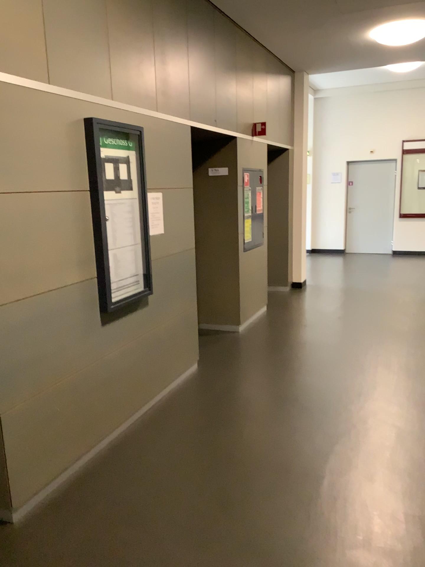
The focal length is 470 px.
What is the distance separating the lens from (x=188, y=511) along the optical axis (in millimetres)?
2363

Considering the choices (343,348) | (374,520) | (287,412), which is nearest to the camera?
(374,520)

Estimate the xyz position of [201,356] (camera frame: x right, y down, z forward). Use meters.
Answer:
(-0.10, 0.75, 4.49)

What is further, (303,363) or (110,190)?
(303,363)

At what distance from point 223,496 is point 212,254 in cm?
287

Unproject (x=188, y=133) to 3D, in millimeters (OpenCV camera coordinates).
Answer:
(-192, -1185, 3879)

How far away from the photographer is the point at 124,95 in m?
2.97

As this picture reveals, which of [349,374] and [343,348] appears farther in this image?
[343,348]

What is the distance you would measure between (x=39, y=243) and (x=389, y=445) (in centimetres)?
235

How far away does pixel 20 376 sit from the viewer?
7.53 feet

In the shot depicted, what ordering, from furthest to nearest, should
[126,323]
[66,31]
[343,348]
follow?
[343,348], [126,323], [66,31]

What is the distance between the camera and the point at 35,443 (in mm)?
2418

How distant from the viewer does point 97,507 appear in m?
2.41

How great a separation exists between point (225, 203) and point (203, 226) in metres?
0.34

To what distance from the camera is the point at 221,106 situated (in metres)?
4.52

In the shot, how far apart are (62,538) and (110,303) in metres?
1.28

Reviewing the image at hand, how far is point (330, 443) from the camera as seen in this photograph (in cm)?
295

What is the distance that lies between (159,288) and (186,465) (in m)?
1.29

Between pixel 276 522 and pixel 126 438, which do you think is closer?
pixel 276 522

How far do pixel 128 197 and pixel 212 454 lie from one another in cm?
170

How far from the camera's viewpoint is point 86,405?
109 inches

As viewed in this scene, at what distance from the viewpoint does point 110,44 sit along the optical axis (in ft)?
9.32

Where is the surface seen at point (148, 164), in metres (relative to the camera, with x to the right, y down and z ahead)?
(-0.44, -0.79, 3.28)
